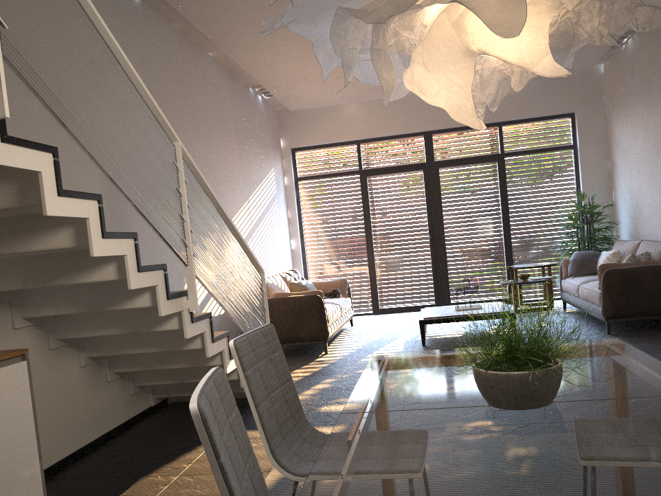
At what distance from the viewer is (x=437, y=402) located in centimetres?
172

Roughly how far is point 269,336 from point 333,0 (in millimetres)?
1259

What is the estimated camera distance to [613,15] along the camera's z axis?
159 centimetres

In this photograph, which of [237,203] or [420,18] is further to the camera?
[237,203]

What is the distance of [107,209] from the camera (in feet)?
15.0

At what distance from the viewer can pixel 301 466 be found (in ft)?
6.61

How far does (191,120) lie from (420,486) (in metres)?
5.79

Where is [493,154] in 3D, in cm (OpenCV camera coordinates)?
(260, -148, 979)

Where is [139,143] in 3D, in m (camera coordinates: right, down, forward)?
(-0.96, -0.53, 3.11)

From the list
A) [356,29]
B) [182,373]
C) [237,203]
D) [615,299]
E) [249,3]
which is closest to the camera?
[356,29]

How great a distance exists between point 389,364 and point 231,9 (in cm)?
435

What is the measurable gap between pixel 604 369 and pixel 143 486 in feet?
8.18

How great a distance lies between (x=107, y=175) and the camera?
279cm

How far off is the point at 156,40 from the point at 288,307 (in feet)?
9.88

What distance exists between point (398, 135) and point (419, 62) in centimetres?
864

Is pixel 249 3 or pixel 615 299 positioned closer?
pixel 249 3

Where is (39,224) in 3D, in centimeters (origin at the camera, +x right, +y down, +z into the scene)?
(-132, -10, 278)

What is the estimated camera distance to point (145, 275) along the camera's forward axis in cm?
313

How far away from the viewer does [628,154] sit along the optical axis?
8512 millimetres

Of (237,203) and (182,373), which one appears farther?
(237,203)

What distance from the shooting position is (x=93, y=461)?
3779mm

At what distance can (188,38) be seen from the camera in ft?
21.6

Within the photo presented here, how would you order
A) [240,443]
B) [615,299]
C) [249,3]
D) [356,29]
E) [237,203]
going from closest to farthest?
[240,443], [356,29], [249,3], [615,299], [237,203]
